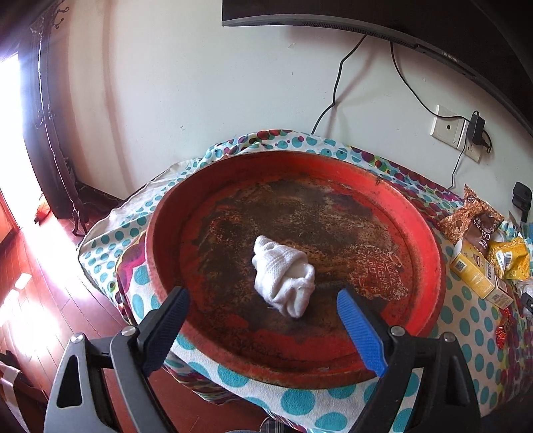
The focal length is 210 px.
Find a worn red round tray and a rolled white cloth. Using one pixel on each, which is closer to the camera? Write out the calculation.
Worn red round tray: at (426, 240), depth ≈ 19.1 cm
Rolled white cloth: at (283, 275), depth ≈ 15.1 cm
Depths: 15.1 < 19.1
Closer: rolled white cloth
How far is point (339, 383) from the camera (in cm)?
8.8
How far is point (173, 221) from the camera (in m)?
0.218
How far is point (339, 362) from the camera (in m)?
0.127
